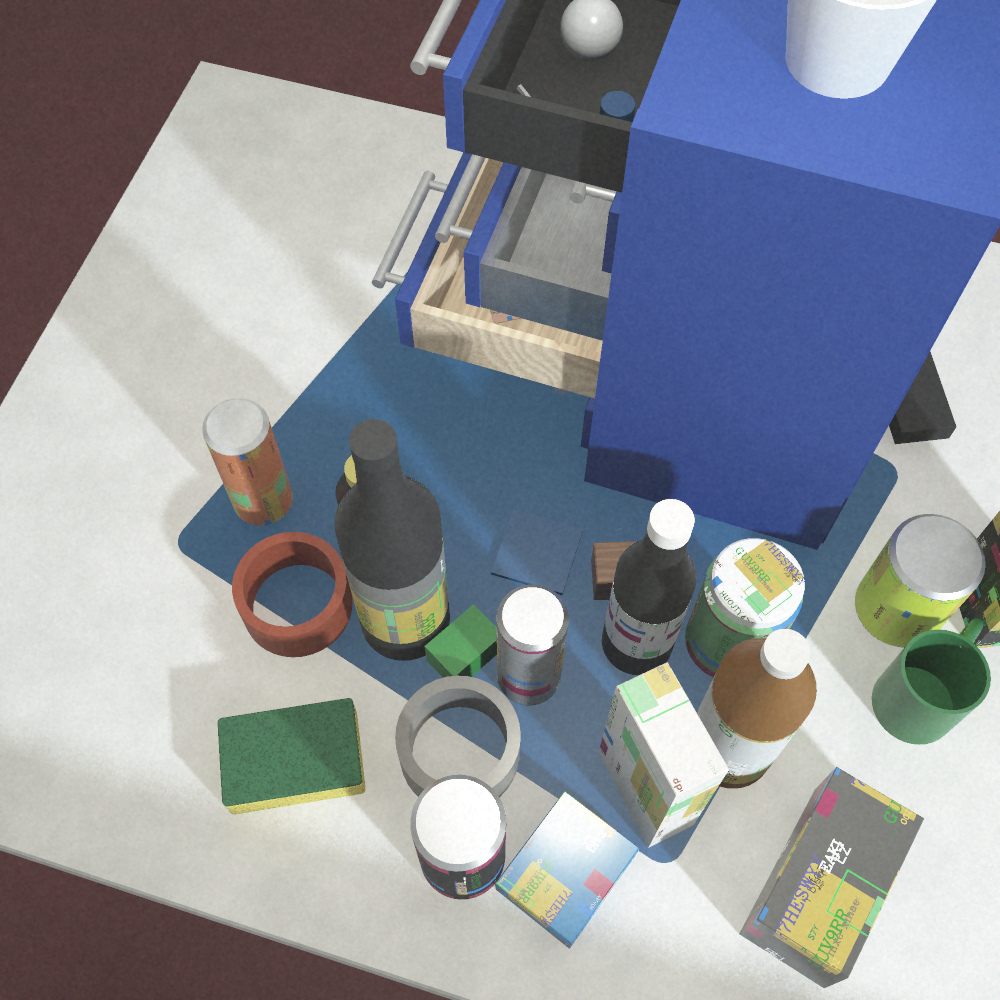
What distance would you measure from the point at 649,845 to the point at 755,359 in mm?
379

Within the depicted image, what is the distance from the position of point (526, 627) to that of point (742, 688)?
6.37 inches

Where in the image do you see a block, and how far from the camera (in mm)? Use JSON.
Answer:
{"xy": [463, 645], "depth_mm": 981}

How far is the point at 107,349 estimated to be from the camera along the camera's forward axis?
115.6 centimetres

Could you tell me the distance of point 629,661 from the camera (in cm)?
98.1

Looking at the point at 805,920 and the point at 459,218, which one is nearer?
the point at 805,920

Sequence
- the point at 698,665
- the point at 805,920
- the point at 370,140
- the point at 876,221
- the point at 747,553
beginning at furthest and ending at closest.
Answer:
the point at 370,140 → the point at 698,665 → the point at 747,553 → the point at 805,920 → the point at 876,221

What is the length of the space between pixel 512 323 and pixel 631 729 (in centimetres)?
38.4

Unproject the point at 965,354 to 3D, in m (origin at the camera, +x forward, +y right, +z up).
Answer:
(1.154, 0.444, 0.139)

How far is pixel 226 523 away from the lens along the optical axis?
107.0cm

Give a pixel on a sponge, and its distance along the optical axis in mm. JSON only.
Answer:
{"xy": [290, 756], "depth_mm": 940}

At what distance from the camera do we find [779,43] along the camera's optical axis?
0.74 metres

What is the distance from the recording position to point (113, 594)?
3.408ft

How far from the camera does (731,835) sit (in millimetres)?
946

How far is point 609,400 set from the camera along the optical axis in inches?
37.87

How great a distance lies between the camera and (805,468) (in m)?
0.95

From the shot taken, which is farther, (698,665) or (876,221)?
(698,665)

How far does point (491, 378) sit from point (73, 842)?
53.8 cm

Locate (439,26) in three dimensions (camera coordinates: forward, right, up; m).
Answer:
(0.806, -0.040, 0.316)
